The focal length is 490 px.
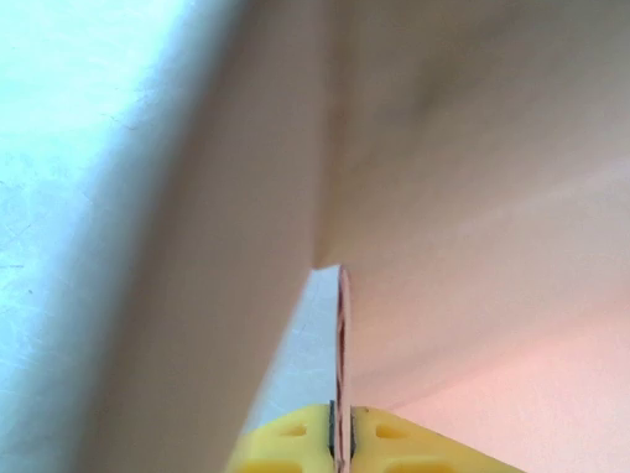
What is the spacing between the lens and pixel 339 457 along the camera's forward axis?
0.228ft

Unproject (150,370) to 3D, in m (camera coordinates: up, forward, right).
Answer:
(-0.051, 0.185, -0.062)

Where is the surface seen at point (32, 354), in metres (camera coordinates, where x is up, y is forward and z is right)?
(-0.044, 0.185, -0.106)

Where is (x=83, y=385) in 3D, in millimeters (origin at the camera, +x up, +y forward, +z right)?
(-55, 180, -85)

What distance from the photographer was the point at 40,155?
23.2cm

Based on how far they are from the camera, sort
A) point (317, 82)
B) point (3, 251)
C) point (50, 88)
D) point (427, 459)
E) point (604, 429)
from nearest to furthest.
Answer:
1. point (427, 459)
2. point (604, 429)
3. point (3, 251)
4. point (50, 88)
5. point (317, 82)

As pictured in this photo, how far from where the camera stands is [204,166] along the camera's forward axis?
0.801 feet

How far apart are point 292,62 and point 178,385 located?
0.644 feet

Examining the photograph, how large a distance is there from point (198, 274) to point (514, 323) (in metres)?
0.143

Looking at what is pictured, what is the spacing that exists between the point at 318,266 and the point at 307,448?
0.522 feet

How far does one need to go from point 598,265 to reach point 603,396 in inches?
2.54

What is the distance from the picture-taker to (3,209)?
0.217 metres

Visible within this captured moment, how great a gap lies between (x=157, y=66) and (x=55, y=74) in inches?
2.02

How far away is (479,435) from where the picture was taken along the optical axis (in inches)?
7.18

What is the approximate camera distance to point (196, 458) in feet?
0.608

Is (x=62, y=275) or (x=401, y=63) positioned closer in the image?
(x=62, y=275)

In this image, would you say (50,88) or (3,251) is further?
(50,88)

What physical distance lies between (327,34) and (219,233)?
0.482 feet

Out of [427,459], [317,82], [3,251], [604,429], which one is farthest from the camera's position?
[317,82]

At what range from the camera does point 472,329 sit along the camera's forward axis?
0.208m

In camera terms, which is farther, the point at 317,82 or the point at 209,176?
the point at 317,82

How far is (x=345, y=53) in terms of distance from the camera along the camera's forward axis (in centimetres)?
29.5

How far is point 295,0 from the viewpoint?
308 millimetres
